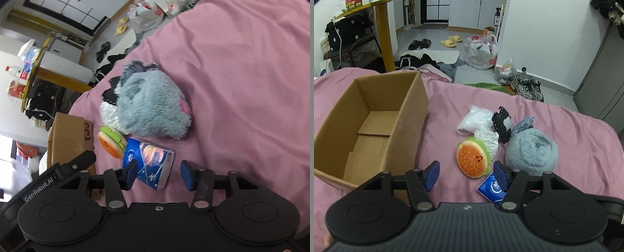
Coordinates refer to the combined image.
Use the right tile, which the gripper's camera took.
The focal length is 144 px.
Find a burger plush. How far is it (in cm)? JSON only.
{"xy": [473, 159], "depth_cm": 20.3}
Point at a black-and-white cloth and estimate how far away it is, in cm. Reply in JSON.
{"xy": [502, 123], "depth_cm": 24.2}
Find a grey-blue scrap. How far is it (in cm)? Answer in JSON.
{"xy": [524, 124], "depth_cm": 22.9}
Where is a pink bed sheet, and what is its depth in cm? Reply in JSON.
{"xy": [575, 135], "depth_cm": 27.9}
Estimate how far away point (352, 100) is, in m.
0.213
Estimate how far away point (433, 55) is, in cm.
132.0
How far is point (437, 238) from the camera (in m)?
0.041
